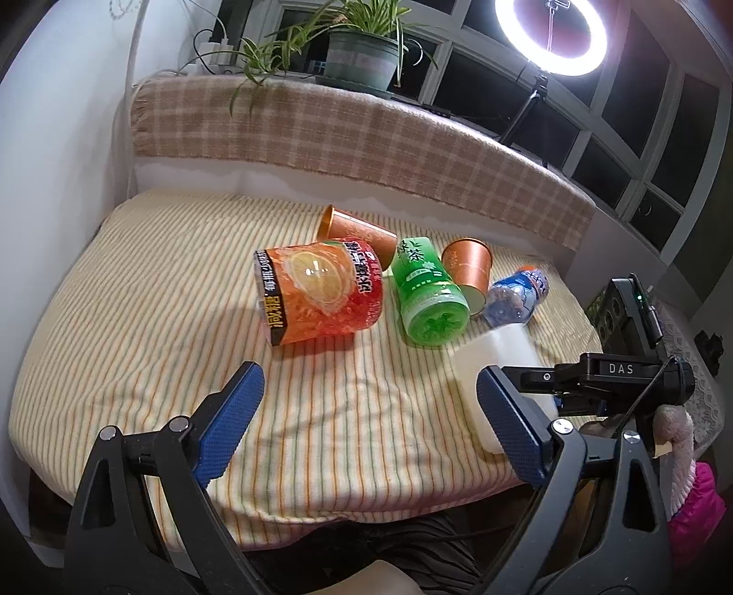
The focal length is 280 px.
camera distance difference the spot at pixel <488, 229> vs the striped cloth located at <138, 321>	307 mm
camera distance difference the spot at pixel <487, 162> vs the spot at pixel <327, 246>	186 mm
camera distance difference the spot at pixel <515, 188> vs the pale cup located at <496, 348>	230 mm
camera distance difference the spot at pixel <301, 70> vs the spot at pixel <226, 246>	539 mm
the spot at pixel <144, 147> depth estimate	314 mm
3D distance between the striped cloth located at <138, 321> and the pale cup located at <496, 348>	321 mm
